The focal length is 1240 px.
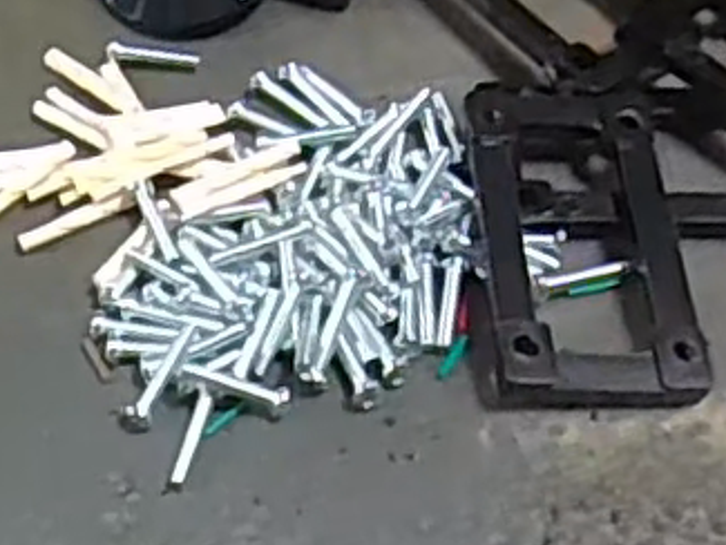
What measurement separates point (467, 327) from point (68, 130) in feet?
0.335

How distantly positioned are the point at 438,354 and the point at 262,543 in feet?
0.177

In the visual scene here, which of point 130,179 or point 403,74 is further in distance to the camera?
point 403,74

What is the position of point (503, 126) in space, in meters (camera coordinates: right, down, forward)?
(0.030, -0.032, 0.278)

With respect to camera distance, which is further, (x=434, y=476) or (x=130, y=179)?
(x=130, y=179)

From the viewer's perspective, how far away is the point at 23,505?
0.232m

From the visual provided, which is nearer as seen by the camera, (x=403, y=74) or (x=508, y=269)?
(x=508, y=269)

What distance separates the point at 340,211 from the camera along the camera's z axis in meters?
0.268

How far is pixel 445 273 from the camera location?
0.266 meters

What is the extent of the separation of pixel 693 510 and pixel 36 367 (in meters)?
0.130

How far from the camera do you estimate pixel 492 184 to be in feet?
0.883

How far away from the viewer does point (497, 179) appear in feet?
0.886

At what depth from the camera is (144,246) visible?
0.263 m

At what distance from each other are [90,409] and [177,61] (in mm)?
97

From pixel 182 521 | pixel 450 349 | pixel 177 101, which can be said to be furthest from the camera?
pixel 177 101

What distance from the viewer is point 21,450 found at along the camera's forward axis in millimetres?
239

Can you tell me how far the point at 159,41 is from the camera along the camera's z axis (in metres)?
0.301

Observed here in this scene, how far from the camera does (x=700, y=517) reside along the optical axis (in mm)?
232

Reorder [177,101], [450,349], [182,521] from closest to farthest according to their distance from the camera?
[182,521], [450,349], [177,101]

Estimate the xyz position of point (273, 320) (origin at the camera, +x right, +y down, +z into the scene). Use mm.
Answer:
(-18, 10, 253)

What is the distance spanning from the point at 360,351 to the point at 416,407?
1.6cm

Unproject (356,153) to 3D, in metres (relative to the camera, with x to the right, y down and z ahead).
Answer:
(-0.002, -0.027, 0.285)

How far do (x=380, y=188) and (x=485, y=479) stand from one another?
2.81 inches
